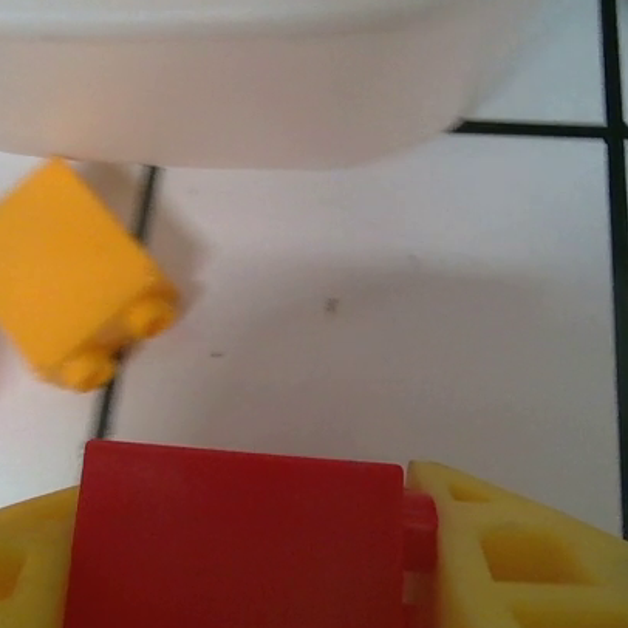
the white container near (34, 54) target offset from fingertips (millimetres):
left: 31, up: 63, forward: 28
